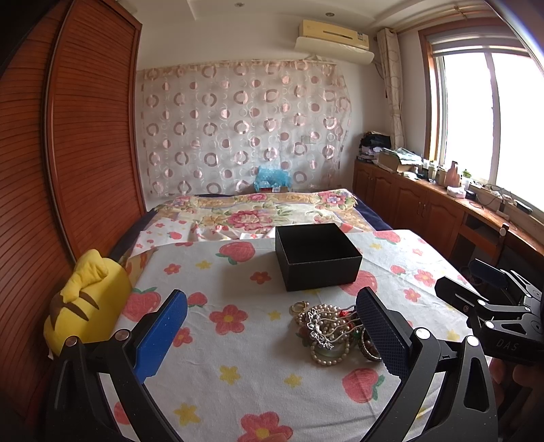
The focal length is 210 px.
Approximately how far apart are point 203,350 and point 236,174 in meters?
2.07

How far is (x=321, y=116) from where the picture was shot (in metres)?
1.94

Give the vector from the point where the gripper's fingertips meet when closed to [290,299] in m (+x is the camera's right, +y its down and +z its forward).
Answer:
(0.030, 0.072, 0.186)

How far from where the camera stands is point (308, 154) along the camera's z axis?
212.9 centimetres

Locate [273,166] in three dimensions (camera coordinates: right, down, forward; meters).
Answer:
(0.016, -0.701, 2.175)

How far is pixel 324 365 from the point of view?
0.21 metres

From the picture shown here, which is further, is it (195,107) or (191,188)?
(191,188)

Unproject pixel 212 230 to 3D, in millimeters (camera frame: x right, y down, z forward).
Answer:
(-302, -4, 1036)

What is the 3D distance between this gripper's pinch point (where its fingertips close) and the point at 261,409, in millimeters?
158

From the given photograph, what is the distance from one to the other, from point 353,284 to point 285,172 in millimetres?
1970

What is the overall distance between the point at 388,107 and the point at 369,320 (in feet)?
8.58

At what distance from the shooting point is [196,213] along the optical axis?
4.231ft

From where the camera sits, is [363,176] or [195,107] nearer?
[195,107]

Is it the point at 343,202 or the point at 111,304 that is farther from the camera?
the point at 343,202

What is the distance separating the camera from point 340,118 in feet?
6.46

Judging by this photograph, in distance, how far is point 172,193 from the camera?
2.10 metres

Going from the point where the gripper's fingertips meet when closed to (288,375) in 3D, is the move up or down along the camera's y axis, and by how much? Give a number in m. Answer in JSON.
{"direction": "down", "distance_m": 0.134}

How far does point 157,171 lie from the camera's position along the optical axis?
77.32 inches

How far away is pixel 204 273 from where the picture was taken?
371mm

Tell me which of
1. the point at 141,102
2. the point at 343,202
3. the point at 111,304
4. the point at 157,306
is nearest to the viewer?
the point at 157,306

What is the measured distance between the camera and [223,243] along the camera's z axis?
46.6cm

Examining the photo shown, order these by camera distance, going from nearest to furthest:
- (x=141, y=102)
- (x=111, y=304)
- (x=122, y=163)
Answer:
(x=111, y=304), (x=122, y=163), (x=141, y=102)

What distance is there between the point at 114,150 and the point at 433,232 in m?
2.12

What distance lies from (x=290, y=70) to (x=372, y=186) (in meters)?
1.49

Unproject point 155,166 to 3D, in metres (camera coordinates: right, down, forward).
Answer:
(-1.253, -0.699, 1.940)

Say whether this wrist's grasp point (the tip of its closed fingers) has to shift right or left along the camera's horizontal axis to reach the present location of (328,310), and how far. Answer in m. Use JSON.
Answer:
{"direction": "right", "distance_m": 0.081}

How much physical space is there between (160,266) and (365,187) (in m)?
2.19
